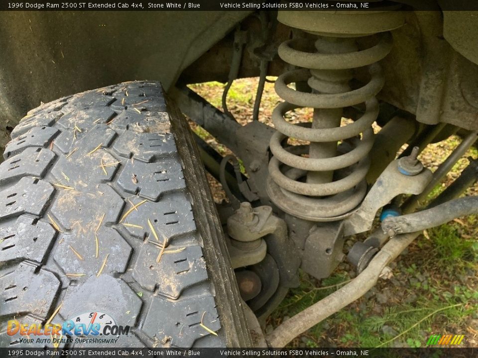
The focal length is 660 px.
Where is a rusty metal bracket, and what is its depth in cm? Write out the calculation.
Position in the image: (385, 195)
Endpoints: (344, 229), (427, 169)
Span in the image = sqrt((427 - 344)^2 + (229 - 169)^2) = 102 px
True span: about 15.8 cm
Distance = focal length * true span / span in the image = 660 * 15.8 / 102 = 102.2 cm
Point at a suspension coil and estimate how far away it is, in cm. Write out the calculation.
Position in the image: (330, 93)
Endpoints: (307, 219), (345, 14)
Span in the image = sqrt((345 - 307)^2 + (219 - 14)^2) = 208 px
True span: about 32.2 cm
Distance = focal length * true span / span in the image = 660 * 32.2 / 208 = 102.2 cm
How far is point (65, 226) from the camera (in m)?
0.820
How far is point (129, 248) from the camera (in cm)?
80.9
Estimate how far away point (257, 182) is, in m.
1.183
